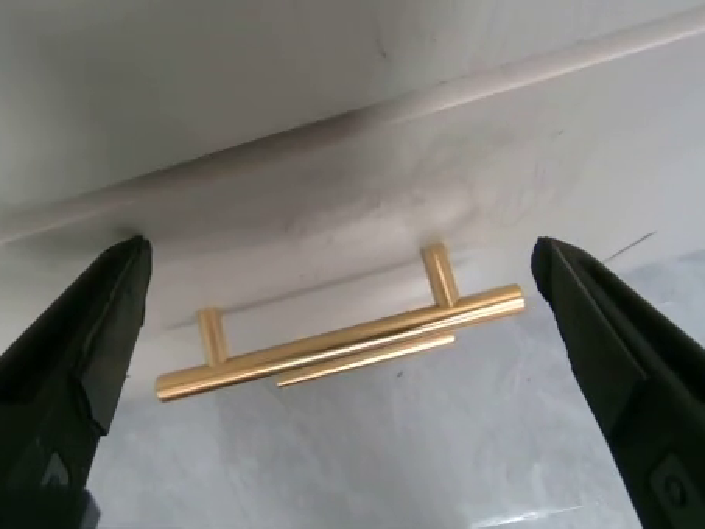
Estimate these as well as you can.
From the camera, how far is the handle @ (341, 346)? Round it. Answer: 22cm.
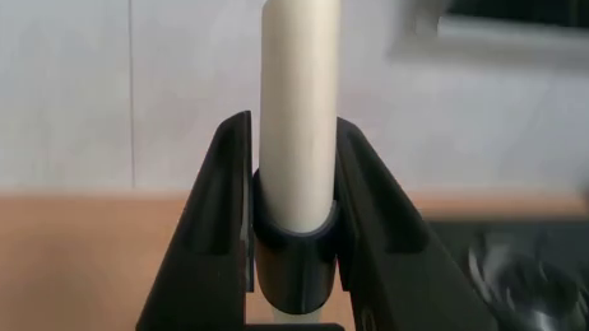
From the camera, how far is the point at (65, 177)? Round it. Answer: 71cm.
